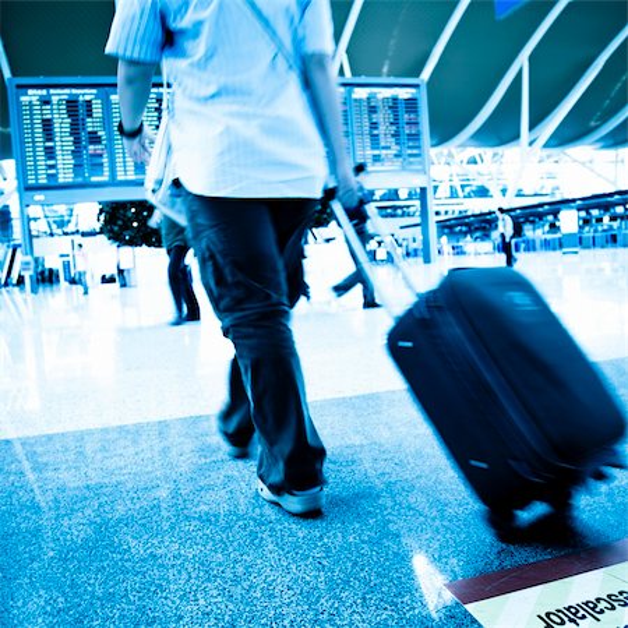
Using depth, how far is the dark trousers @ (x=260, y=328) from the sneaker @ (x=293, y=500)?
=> About 0.46 m.
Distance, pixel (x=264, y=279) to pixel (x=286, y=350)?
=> About 0.20 m.
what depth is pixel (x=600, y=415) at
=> About 2.19 m.
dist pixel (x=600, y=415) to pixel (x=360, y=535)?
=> About 0.67 m.
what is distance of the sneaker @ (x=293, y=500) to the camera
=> About 2.59 m.
